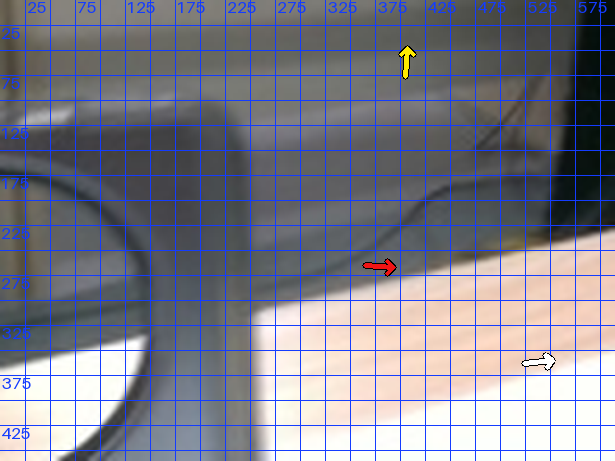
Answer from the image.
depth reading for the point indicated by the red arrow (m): 1.77
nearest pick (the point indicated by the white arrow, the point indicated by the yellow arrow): point indicated by the white arrow
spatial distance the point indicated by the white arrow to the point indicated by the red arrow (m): 1.36
